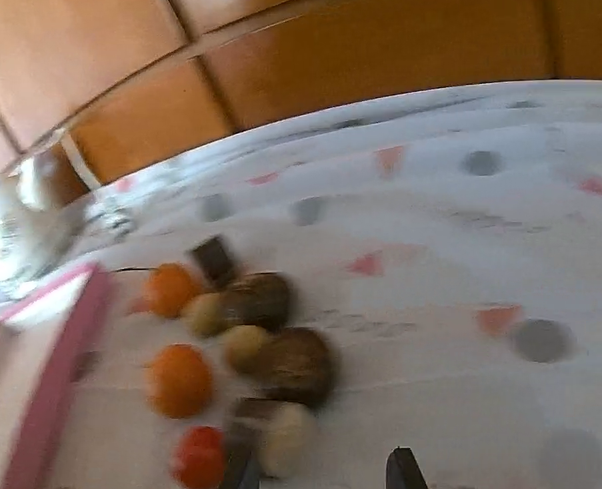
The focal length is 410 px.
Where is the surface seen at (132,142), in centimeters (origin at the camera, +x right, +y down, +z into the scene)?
(-23.7, -15.7, 54.3)

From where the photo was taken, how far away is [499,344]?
0.170 metres

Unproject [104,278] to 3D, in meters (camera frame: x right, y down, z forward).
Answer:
(-0.181, 0.023, 0.349)

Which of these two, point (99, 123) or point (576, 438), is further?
point (99, 123)

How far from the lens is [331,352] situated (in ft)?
0.607

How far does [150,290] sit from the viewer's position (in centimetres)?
27.1

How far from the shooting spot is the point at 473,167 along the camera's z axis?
0.293m

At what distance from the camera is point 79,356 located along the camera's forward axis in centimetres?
28.1

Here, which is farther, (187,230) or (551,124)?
(187,230)

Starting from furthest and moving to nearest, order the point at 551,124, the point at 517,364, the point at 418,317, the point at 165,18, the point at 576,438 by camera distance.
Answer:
1. the point at 165,18
2. the point at 551,124
3. the point at 418,317
4. the point at 517,364
5. the point at 576,438

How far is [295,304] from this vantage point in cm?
24.6

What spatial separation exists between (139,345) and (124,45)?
1.320 ft

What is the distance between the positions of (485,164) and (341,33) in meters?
0.231

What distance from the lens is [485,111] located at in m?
0.362

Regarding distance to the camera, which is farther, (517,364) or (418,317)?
(418,317)

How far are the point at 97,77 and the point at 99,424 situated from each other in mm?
468

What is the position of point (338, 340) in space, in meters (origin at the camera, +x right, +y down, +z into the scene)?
(0.019, 0.050, 0.209)

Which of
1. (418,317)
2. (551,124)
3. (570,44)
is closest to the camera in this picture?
(418,317)

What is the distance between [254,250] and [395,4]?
0.304 meters

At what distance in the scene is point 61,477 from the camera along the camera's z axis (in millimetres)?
190

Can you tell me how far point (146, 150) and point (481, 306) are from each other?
0.501m

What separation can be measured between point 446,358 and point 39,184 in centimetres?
55.2

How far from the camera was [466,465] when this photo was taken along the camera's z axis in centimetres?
13.0
